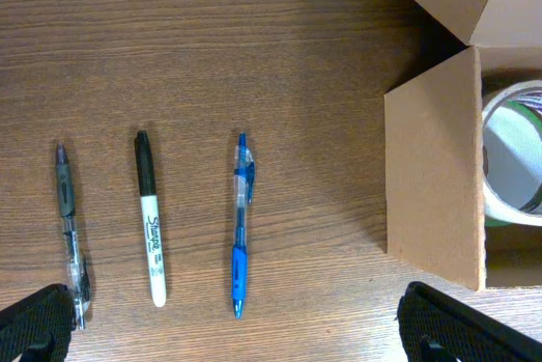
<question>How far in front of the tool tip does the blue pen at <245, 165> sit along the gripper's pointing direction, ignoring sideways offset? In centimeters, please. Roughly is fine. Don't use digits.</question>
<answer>seventeen centimetres</answer>
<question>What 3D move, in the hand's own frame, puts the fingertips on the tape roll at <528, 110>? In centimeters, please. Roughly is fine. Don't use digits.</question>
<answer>right twenty centimetres, up two centimetres, forward sixteen centimetres</answer>
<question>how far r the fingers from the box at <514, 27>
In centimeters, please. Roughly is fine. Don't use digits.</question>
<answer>twenty-one centimetres</answer>
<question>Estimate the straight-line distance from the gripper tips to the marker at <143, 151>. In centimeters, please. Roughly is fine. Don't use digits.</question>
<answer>nineteen centimetres</answer>
